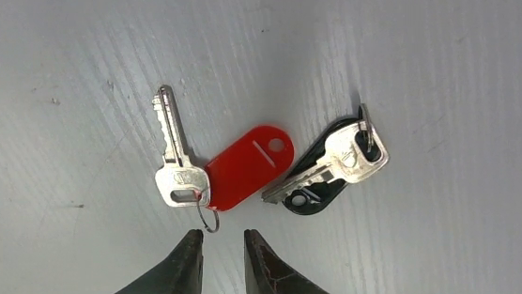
Q1. In photo terms, if a rope tied to the silver key @ (344,161) is pulled rightwards, does the silver key @ (344,161) move toward the centre or away from the centre?
A1. away from the centre

Q2. Would the silver key @ (344,161) mostly fit inside a crop of the image's right half?
A2. yes

